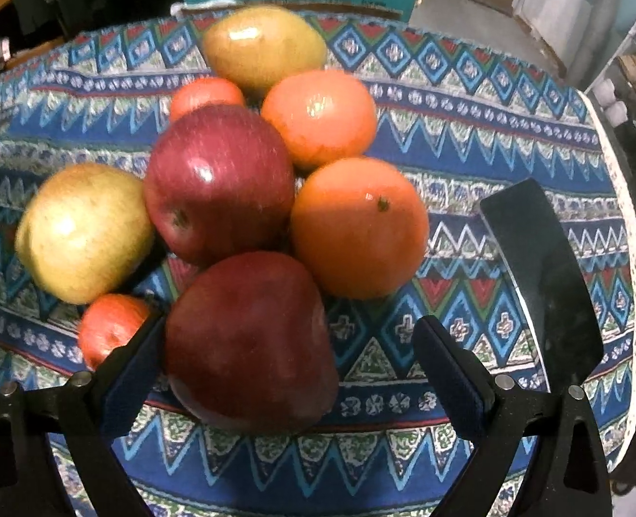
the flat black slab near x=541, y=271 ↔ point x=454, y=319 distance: 0.079m
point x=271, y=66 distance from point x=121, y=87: 0.141m
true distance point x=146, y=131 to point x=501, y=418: 0.241m
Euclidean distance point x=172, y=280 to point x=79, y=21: 0.623m
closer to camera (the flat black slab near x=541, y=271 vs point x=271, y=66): point x=271, y=66
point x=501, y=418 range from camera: 0.057m
